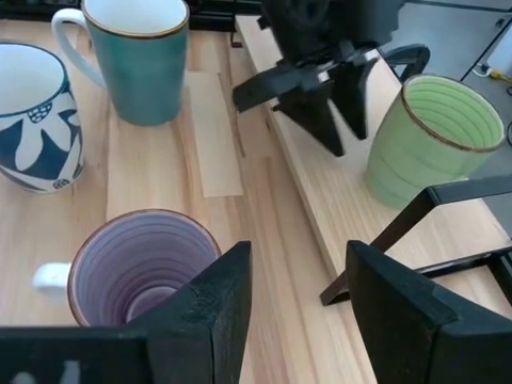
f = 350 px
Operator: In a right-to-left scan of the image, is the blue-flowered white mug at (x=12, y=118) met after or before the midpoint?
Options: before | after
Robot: after
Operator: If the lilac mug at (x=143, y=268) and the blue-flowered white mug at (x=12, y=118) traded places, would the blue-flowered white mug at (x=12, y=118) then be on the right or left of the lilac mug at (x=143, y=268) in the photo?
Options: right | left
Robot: right
